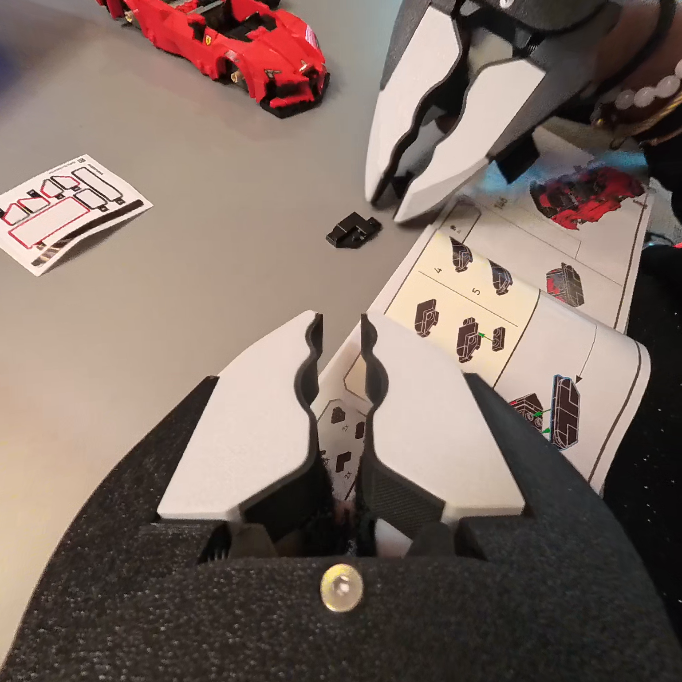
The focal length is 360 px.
Operator: Depth of the small black lego assembly near [353, 230] minus depth of the grey desk near [193, 282] in centimetres?
Robot: Depth difference is 2.7cm.
Operator: Depth of the red lego car near [202, 19] minus depth of the sticker sheet near [55, 210] in centimetres?
Robot: Depth difference is 3.9cm.
Operator: Depth of the spot at pixel [517, 209] minus depth of the spot at pixel [195, 382] in centimetres?
Robot: Depth difference is 8.0cm.
Operator: Using depth, how far is the grey desk near [193, 282] from the red lego car near [202, 19] in centimetres?
Robot: That's roughly 17.2cm.
Operator: The spot at pixel [510, 325] is further than the spot at pixel [53, 439] by how much in centimetres?
Robot: The gap is 3.1cm.
Operator: distance the spot at pixel [53, 439] and the small black lego assembly near [353, 230]
Give it in centimetres.
Robot: Straight line: 17.0cm.
Operator: How far does the open instruction booklet near [516, 319] lie from the point of view of this shot in centimetres?
Robot: Depth: 17.1cm.
